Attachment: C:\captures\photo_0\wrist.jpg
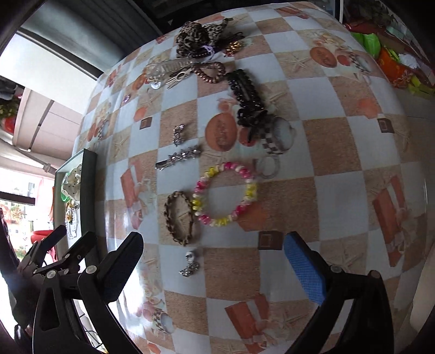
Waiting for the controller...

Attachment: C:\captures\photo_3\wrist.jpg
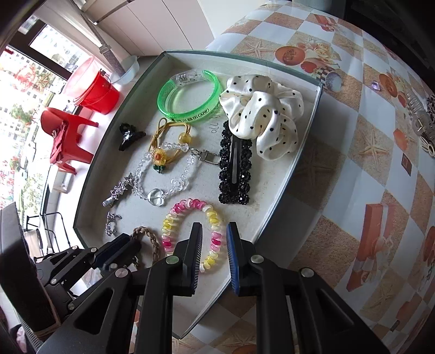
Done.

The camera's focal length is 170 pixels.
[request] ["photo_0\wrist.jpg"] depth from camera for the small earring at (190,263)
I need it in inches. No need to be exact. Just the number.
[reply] 7
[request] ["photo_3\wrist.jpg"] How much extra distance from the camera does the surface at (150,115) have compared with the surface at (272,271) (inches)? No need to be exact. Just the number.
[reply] 5
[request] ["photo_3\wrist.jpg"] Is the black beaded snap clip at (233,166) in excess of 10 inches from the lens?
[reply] no
